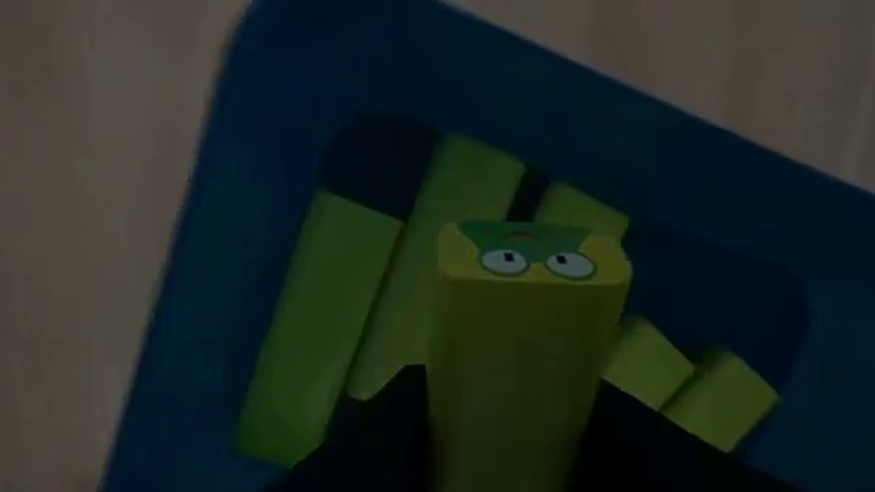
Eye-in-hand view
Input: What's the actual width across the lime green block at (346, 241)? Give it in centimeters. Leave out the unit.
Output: 2.5
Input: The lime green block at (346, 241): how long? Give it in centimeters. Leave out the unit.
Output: 8.0
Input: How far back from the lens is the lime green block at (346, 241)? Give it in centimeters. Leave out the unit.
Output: 14.8
